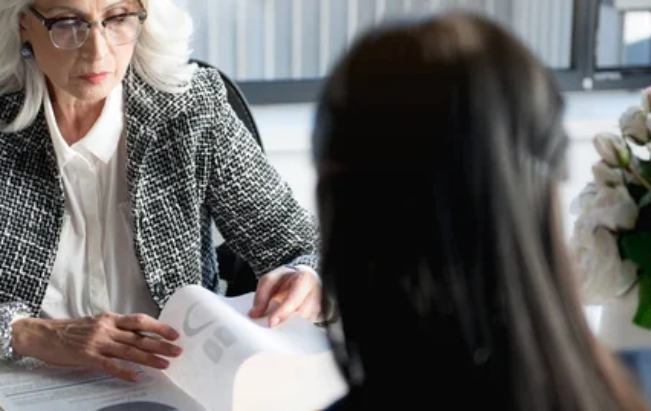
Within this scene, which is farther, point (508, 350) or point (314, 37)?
point (314, 37)

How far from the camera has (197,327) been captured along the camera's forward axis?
144 centimetres

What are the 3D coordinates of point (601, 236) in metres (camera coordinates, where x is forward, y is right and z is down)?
(1.23, 0.28, 0.03)

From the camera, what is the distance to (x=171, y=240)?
188 centimetres

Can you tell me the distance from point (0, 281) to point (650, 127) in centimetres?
103

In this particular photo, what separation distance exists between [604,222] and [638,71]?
7.86ft

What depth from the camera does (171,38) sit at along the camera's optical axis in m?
1.94

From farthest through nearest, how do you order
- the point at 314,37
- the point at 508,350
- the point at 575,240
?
the point at 314,37 → the point at 575,240 → the point at 508,350

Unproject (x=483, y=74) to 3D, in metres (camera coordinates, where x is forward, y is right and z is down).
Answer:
(0.70, 0.09, -0.08)

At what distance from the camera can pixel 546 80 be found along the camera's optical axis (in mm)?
719

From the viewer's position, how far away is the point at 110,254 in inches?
74.1

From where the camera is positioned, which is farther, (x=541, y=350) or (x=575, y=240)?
(x=575, y=240)

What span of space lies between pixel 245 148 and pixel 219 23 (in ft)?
4.32

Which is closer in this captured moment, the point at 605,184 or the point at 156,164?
the point at 605,184

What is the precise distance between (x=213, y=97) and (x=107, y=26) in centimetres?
23

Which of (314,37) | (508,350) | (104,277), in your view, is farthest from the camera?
(314,37)

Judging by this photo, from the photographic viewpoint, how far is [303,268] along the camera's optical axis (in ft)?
5.61

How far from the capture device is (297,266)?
173cm

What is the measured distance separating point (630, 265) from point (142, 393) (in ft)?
1.94

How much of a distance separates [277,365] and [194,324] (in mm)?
154

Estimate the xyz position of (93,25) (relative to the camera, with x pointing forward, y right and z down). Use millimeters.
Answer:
(1810, -357, -278)

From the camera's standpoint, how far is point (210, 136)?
6.34 ft

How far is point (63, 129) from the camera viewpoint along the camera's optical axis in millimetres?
1911
